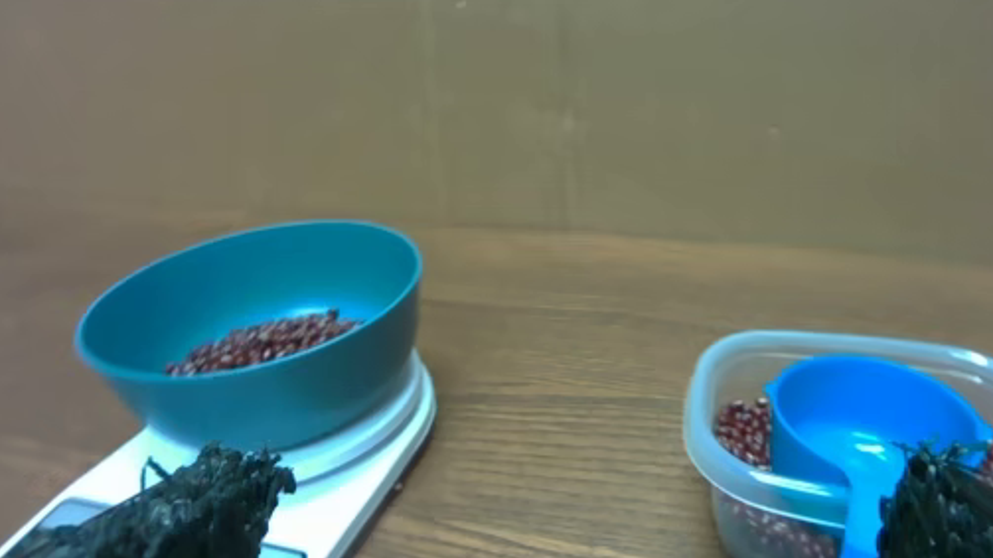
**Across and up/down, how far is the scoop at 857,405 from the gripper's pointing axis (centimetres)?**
13.2 centimetres right and 12.6 centimetres down

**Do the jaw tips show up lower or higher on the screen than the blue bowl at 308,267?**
Lower

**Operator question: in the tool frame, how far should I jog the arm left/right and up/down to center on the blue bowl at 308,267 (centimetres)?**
18.3 centimetres left and 10.9 centimetres down

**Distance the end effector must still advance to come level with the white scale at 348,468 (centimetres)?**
Approximately 17.5 centimetres

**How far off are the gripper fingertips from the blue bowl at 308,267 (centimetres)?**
Approximately 37.0 centimetres

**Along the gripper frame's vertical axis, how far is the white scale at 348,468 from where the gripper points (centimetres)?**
16.0 centimetres down

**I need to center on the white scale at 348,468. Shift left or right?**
Left

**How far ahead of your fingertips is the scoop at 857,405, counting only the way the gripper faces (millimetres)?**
Approximately 183 millimetres

